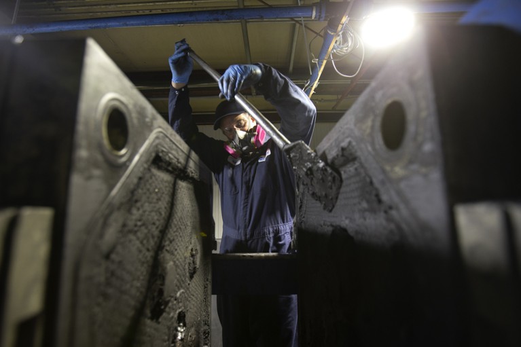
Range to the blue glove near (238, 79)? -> 0.994m from the camera.
